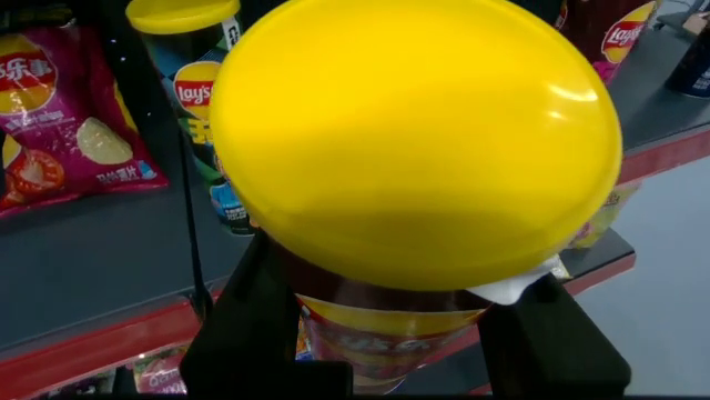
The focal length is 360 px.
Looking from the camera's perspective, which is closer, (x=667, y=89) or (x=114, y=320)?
(x=114, y=320)

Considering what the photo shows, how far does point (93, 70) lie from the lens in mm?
389

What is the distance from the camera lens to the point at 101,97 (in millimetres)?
389

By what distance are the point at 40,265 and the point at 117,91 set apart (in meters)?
0.20

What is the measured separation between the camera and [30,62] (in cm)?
34.6

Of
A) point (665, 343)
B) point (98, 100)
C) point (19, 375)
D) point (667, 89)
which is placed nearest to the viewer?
point (19, 375)

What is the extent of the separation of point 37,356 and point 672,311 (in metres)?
1.73

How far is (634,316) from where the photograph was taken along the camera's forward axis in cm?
127.2

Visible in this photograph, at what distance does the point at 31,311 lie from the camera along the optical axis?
1.009 feet

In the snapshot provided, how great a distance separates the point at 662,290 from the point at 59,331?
1.74 meters

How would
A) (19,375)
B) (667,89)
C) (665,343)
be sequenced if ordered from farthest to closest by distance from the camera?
1. (665,343)
2. (667,89)
3. (19,375)

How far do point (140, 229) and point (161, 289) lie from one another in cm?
8.7

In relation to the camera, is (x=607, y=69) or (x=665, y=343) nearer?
(x=607, y=69)

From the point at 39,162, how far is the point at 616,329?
5.113ft

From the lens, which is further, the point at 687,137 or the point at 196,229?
the point at 687,137

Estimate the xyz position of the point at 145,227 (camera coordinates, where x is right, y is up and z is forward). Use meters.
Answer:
(-0.221, -0.020, 0.371)

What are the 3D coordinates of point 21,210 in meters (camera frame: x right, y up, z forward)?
(-0.370, -0.003, 0.391)

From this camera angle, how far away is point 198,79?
0.24 metres

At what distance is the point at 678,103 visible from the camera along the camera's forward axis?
52.5cm

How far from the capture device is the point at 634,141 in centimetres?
45.8

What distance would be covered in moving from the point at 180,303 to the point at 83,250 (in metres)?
0.13

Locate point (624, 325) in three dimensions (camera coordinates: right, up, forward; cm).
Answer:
(91.8, -40.4, 124.9)

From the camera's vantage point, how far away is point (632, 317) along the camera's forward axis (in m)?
1.27
